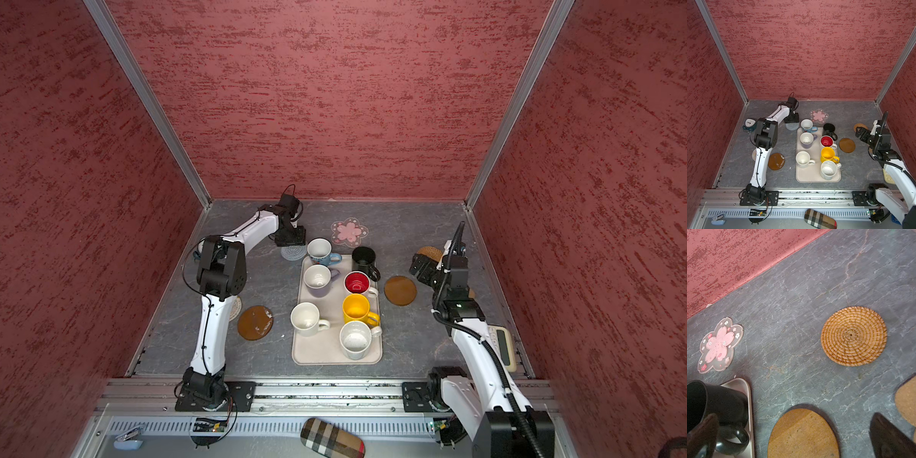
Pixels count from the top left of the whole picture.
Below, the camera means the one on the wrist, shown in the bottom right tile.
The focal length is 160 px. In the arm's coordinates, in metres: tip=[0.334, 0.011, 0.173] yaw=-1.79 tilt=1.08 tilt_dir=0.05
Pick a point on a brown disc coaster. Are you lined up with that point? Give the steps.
Brown disc coaster: pixel (803, 442)
Spot straight below the gripper: (844, 433)
Error right in the image ≈ -0.058 m
Error up in the image ≈ -0.010 m
Image right, in the arm's axes = (cos(yaw), sin(yaw)) = (cos(-1.79), sin(-1.79)) = (-0.217, -0.976)
Image up, in the arm's axes = (-sin(yaw), cos(yaw)) = (0.976, -0.217)
Move = error right * image right + error up * image up = -0.058 * (-0.217, -0.976) + (-0.010) * (0.976, -0.217) = (0.003, 0.059) m
New position = tip + move = (0.334, 0.011) + (0.003, 0.059) = (0.337, 0.070) m
Distance to move = sqrt(0.003^2 + 0.059^2) = 0.059 m
Lined up (within 0.02 m)? 0.059 >= 0.02, so no
